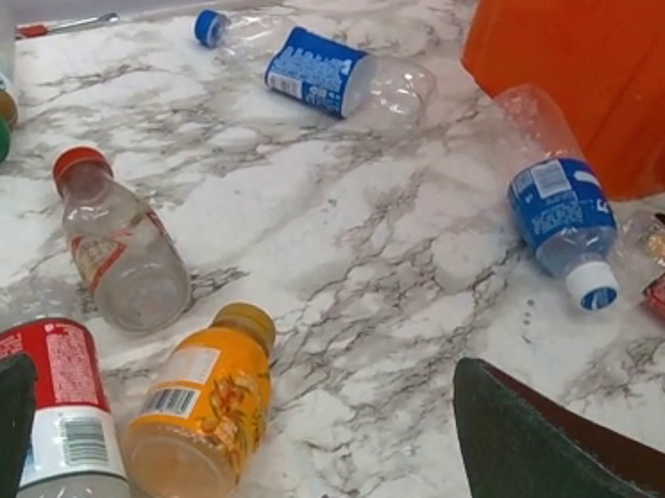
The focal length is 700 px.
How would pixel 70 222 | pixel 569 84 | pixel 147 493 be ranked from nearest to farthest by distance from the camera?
pixel 147 493, pixel 70 222, pixel 569 84

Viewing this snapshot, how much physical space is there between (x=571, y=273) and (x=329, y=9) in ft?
1.345

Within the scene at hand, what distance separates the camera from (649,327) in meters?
0.531

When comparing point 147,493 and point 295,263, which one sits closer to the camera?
point 147,493

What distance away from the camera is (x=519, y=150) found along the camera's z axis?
2.030 feet

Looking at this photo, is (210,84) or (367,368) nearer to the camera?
(367,368)

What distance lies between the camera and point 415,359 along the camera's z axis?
467 millimetres

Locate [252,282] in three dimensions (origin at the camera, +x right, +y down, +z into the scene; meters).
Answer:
(-0.056, 0.024, 0.484)

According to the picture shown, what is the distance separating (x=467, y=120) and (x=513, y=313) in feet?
0.742

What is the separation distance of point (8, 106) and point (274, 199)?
209 mm

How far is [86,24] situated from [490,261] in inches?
17.02

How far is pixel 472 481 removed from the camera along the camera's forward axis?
13.7cm

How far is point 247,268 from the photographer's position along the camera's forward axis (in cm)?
49.2

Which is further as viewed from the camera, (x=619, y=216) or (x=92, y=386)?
(x=619, y=216)

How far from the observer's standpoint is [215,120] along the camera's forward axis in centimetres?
59.7

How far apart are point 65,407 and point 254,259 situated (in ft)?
0.657

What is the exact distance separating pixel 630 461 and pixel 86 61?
61.8 centimetres

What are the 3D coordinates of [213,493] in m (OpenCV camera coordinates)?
(-0.059, 0.122, 0.340)

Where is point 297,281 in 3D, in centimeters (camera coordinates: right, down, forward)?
(-2.5, 2.3, 49.3)

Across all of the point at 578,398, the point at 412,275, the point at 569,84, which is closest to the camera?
the point at 578,398

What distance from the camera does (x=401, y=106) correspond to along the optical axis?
59.5cm

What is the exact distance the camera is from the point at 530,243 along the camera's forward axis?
536 mm

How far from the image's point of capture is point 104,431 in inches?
13.07
